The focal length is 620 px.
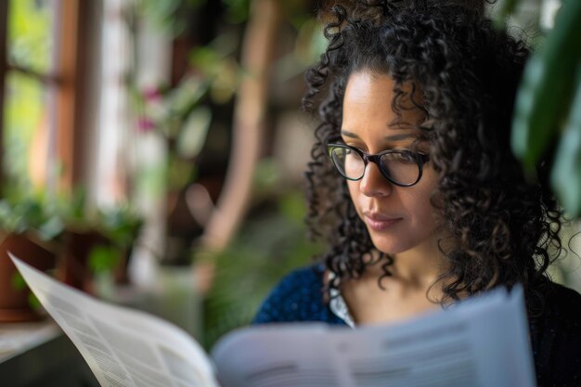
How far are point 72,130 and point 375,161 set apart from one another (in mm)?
1414

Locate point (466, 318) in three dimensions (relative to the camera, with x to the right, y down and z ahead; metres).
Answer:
(0.15, 0.11, 0.54)

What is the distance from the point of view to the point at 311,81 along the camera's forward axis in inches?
44.9

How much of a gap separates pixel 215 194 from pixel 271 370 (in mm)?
3136

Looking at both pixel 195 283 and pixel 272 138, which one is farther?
pixel 272 138

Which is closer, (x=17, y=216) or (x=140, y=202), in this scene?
(x=17, y=216)

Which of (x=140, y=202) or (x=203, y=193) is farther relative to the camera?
(x=203, y=193)

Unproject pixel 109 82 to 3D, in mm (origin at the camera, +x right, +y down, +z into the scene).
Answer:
(-631, -387, 2143)

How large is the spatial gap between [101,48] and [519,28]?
58.6 inches

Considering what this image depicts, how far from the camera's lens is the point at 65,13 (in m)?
2.00

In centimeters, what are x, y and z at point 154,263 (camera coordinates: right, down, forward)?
(-52, 27, 236)

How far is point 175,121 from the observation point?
2537mm

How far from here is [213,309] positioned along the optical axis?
2.46 m

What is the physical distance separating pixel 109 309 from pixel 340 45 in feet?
1.99

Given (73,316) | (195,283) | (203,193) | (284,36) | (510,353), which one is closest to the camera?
(510,353)

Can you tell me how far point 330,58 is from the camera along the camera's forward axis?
1091 mm

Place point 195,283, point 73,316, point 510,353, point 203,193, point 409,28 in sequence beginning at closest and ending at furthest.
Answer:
point 510,353 → point 73,316 → point 409,28 → point 195,283 → point 203,193

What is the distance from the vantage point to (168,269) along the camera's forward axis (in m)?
2.51

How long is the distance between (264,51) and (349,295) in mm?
1643

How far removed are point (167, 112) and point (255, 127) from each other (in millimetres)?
391

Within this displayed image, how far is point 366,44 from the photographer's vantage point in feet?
3.27

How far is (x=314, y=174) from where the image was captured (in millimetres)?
1271

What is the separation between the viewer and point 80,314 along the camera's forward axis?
0.74 meters
